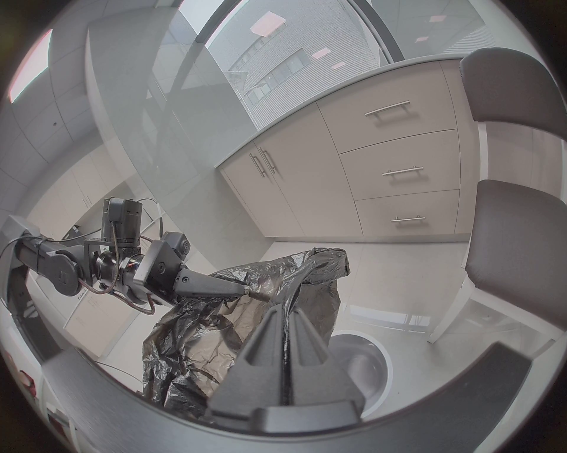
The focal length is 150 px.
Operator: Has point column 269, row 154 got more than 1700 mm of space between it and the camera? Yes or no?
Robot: no
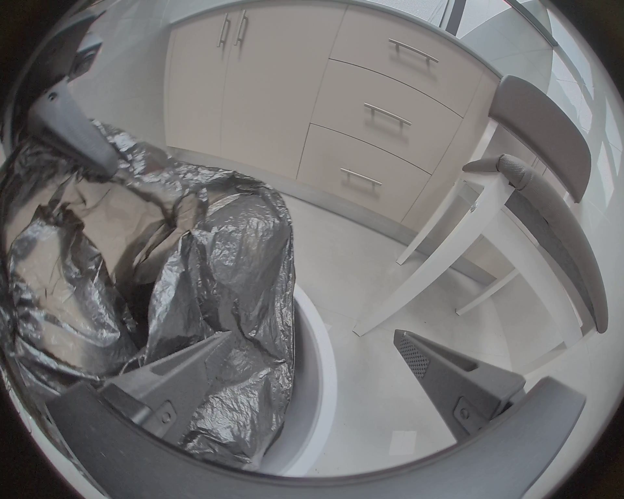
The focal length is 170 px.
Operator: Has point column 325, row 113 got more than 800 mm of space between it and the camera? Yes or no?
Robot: no
